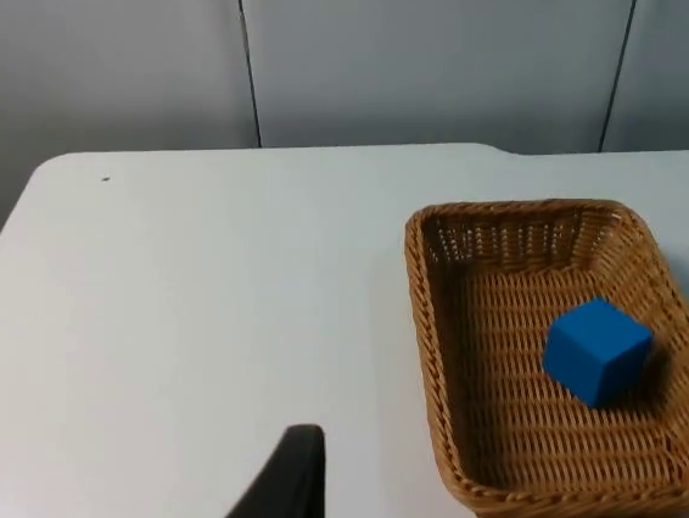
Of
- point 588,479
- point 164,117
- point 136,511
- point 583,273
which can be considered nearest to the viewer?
point 588,479

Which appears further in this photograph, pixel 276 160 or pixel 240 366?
pixel 276 160

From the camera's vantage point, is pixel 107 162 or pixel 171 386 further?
pixel 107 162

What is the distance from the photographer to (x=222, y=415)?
1.842 ft

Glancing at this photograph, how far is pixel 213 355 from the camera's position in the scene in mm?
608

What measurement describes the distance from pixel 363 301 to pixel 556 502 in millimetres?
559

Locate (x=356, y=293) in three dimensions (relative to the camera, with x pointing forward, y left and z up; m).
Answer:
(0.658, -0.010, -0.030)

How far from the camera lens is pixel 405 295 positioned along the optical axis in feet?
2.15

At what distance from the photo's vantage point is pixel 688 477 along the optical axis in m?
0.49

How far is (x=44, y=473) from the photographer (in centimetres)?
52.8

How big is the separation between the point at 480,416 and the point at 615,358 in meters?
0.10

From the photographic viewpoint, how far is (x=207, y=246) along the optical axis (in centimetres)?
71.5

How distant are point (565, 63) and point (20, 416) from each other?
0.64 metres

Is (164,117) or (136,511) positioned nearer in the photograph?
(136,511)

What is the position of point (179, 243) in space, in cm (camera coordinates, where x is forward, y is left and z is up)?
(72.0, 15.8, 1.5)

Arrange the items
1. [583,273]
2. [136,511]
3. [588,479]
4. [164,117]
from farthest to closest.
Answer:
[164,117] → [583,273] → [136,511] → [588,479]

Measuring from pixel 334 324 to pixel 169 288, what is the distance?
0.16 meters

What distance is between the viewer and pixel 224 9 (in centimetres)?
79.3

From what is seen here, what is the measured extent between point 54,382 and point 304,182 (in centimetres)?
32.5

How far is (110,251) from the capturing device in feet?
2.34

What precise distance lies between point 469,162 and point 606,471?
397 mm

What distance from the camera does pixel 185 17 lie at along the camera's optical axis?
800 millimetres

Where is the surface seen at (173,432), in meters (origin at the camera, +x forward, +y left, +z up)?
(0.551, 0.125, -0.126)
